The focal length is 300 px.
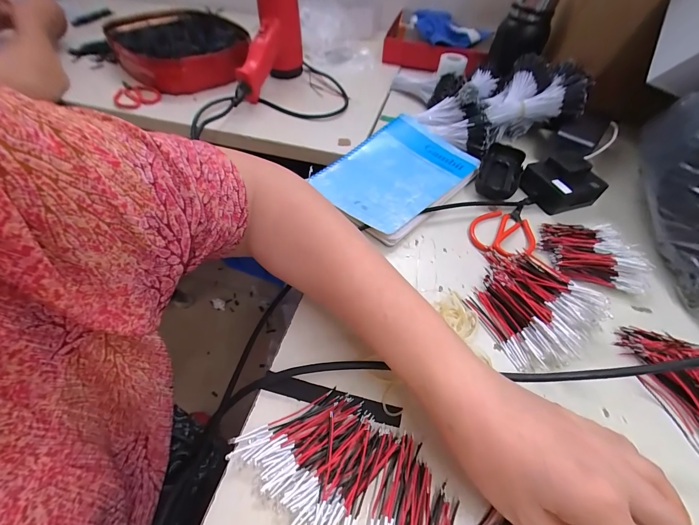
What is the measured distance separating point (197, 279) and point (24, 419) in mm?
1045

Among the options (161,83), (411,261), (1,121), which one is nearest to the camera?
(1,121)

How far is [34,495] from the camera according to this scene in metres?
0.167

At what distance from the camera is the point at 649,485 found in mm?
164

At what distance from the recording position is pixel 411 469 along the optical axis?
0.705ft

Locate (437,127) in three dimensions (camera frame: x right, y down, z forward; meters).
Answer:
(0.140, -0.214, 0.468)

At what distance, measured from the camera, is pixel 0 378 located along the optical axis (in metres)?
0.165

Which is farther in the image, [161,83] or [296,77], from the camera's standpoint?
[296,77]

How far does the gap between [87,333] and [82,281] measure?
48mm

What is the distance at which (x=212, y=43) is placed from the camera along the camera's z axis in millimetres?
579

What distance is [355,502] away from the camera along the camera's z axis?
202 millimetres

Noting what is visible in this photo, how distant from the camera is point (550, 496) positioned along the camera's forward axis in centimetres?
15.4

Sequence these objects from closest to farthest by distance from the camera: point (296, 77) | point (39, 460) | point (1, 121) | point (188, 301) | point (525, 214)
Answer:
point (1, 121), point (39, 460), point (525, 214), point (296, 77), point (188, 301)

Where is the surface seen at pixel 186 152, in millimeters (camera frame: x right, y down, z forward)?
(-110, -74, 200)

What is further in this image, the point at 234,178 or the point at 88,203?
the point at 234,178

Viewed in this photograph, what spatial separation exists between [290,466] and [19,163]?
0.233m

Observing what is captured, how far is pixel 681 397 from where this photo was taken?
0.251 metres

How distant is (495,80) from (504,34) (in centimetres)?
9.6

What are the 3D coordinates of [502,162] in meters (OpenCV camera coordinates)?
(0.230, -0.150, 0.444)

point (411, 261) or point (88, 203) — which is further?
point (411, 261)

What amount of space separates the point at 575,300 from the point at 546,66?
41.7 cm

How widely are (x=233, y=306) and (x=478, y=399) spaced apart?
1.048 m

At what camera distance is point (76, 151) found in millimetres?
154
